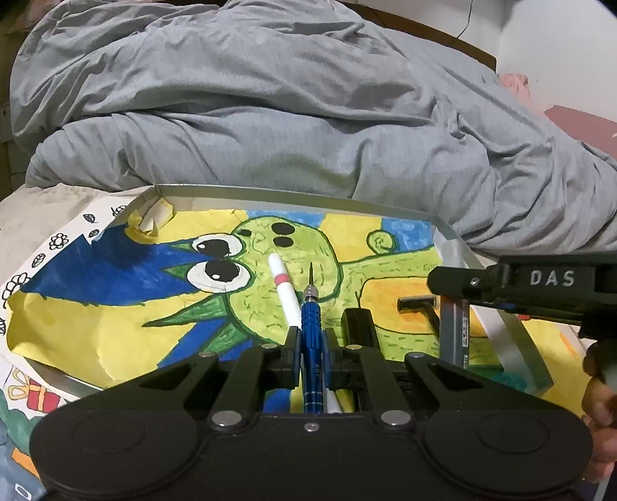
Q1. What is the true 3D distance from the shallow grey tray near column 293, row 194 to the rumpled grey duvet near column 289, row 115? No need to be exact.
A1. Approximately 103 millimetres.

Q2. Camera-wise, the shallow grey tray near column 293, row 194 or the black block near column 358, row 327, which is closer?
A2. The black block.

Q3. From where this photo was taken, how far away is the blue precision screwdriver near column 311, row 327? No need to be exact.
A3. Approximately 152 millimetres.

Q4. What distance is the rumpled grey duvet near column 289, row 115 from the camera at? No need to be exact.
A4. Approximately 317 millimetres.

Q5. Report the depth value at the point at column 226, row 115. No need to be exact.
A5. Approximately 318 millimetres.

Q6. With the point at column 127, row 194 as zero, what's the depth of the point at column 382, row 47? No need to be exact.
A6. Approximately 84 millimetres.

